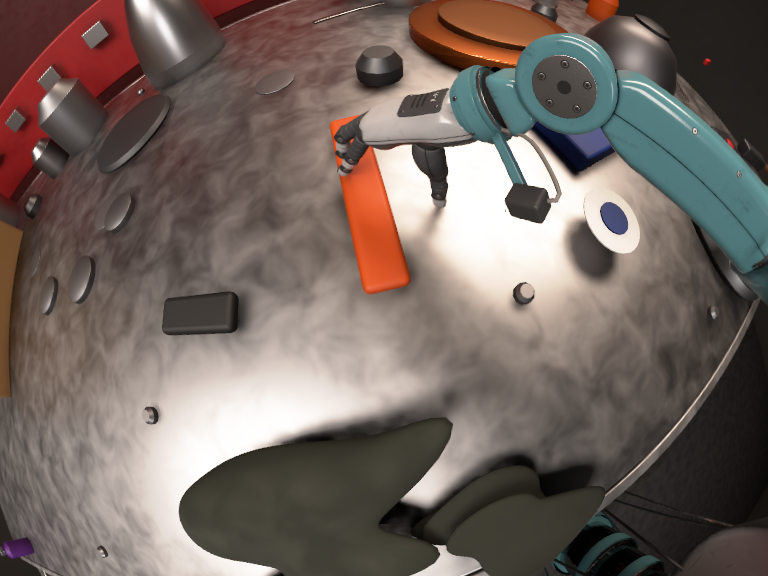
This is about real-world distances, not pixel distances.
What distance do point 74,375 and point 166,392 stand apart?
25.9cm

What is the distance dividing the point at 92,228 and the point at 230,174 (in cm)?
35.4

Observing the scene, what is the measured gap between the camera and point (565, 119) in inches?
5.50

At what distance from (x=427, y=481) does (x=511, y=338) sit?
0.168 m

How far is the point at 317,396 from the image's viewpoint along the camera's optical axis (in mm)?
283

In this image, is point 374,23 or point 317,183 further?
point 374,23

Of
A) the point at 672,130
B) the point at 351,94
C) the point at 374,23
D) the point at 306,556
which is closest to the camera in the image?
the point at 672,130

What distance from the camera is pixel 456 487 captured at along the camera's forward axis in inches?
9.73

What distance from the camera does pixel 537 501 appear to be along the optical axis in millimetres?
200

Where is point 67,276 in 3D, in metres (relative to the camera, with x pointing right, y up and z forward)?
(-0.631, 0.023, 0.358)

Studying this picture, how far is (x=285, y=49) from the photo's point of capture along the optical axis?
0.480 metres

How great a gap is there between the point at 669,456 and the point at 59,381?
223.5cm

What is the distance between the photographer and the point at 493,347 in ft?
0.939

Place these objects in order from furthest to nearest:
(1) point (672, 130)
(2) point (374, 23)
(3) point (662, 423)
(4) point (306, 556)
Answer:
(2) point (374, 23), (3) point (662, 423), (4) point (306, 556), (1) point (672, 130)

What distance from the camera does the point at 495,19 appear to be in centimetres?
40.7

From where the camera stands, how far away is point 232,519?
0.185 m

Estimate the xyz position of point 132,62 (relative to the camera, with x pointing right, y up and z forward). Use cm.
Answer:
(-85.8, 77.0, 55.0)

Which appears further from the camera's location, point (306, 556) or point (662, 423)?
point (662, 423)

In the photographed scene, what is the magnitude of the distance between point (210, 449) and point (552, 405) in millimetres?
379

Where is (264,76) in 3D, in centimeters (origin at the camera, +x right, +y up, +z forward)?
(-23.2, 41.1, 45.0)

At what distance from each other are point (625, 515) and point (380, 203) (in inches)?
68.00

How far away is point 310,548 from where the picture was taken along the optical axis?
186 mm

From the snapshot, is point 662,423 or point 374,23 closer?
point 662,423
